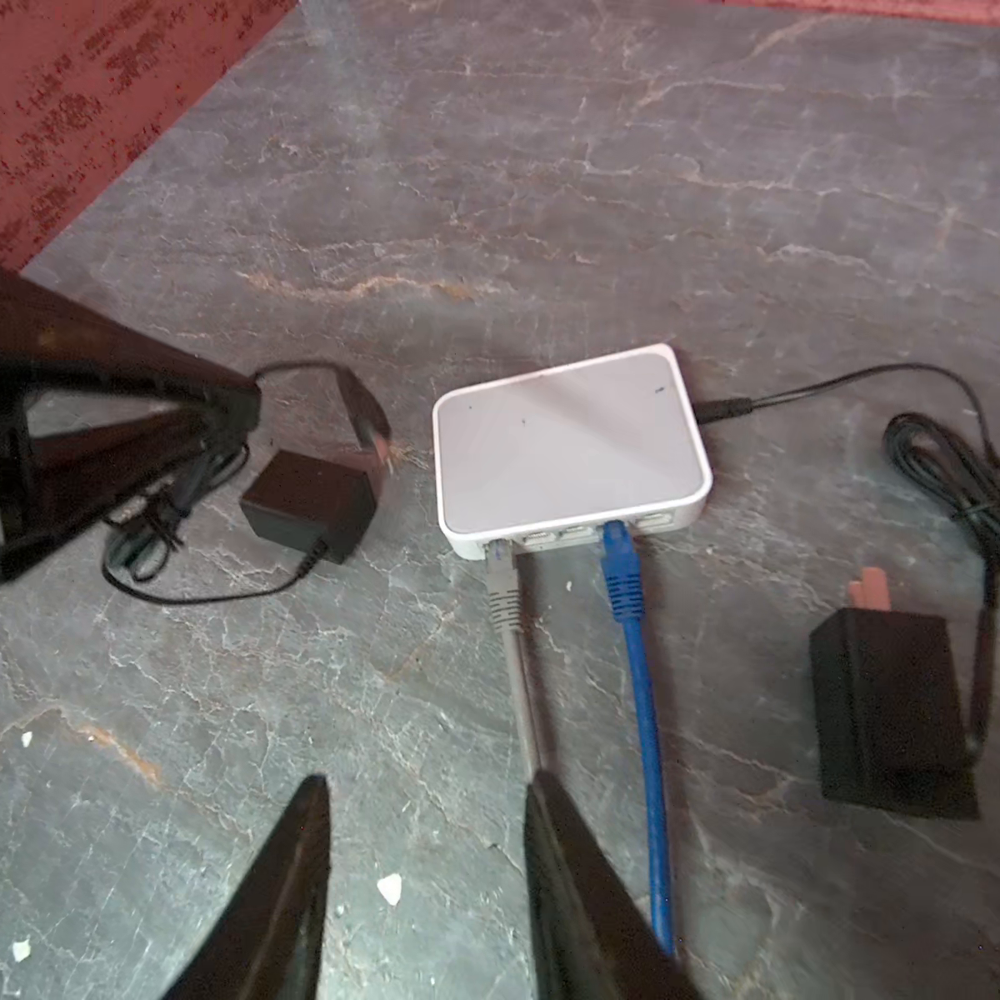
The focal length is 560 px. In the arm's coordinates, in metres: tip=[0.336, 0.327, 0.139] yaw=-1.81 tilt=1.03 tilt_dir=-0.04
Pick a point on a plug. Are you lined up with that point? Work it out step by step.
Plug: at (892, 744)
Going straight down, the gripper lands at: (525, 822)
Gap right in the picture: about 0.104 m
Gap up in the picture: about 0.015 m
Picture right, in the arm's axes = (cos(yaw), sin(yaw)) = (cos(-1.81), sin(-1.81)) = (-0.237, -0.972)
Picture up, in the arm's axes = (-sin(yaw), cos(yaw)) = (0.972, -0.237)
Move = gap right * picture right + gap up * picture up = 0.104 * (-0.237, -0.972) + 0.015 * (0.972, -0.237) = (-0.010, -0.105) m
New position = tip + move = (0.336, 0.327) + (-0.010, -0.105) = (0.326, 0.222) m
Length of the move = sqrt((-0.010)^2 + (-0.105)^2) = 0.105 m
Lined up (within 0.02 m)? 0.105 >= 0.02, so no
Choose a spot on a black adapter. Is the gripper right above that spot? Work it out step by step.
Black adapter: at (308, 505)
Going straight down, the gripper lands at: (525, 822)
Gap right in the picture: about -0.080 m
Gap up in the picture: about 0.115 m
Picture right, in the arm's axes = (cos(yaw), sin(yaw)) = (cos(-1.81), sin(-1.81)) = (-0.237, -0.972)
Picture up, in the arm's axes = (-sin(yaw), cos(yaw)) = (0.972, -0.237)
Move = gap right * picture right + gap up * picture up = -0.080 * (-0.237, -0.972) + 0.115 * (0.972, -0.237) = (0.131, 0.051) m
New position = tip + move = (0.336, 0.327) + (0.131, 0.051) = (0.467, 0.378) m
Length of the move = sqrt(0.131^2 + 0.051^2) = 0.141 m
Lined up (within 0.02 m)? 0.141 >= 0.02, so no
